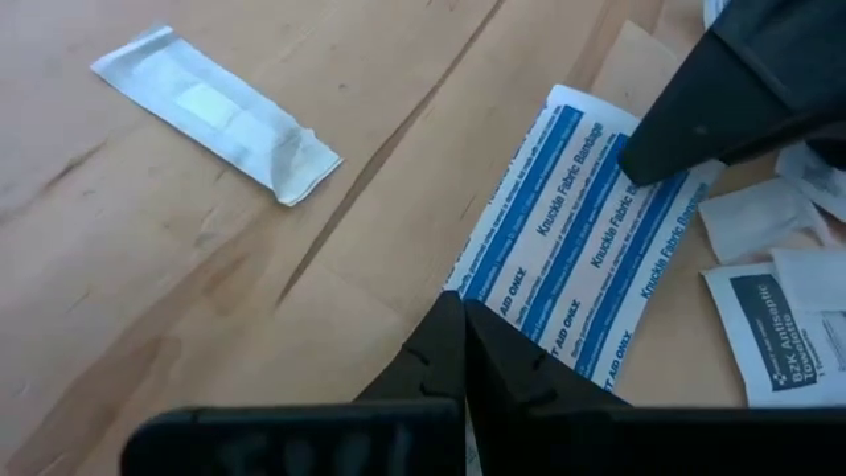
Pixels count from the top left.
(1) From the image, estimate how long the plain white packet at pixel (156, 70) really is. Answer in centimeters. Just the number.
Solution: 5.9
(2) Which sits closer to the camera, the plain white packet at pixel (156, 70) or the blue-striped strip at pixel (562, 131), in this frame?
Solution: plain white packet
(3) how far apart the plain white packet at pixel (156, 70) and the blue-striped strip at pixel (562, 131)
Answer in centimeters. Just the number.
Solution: 11.7
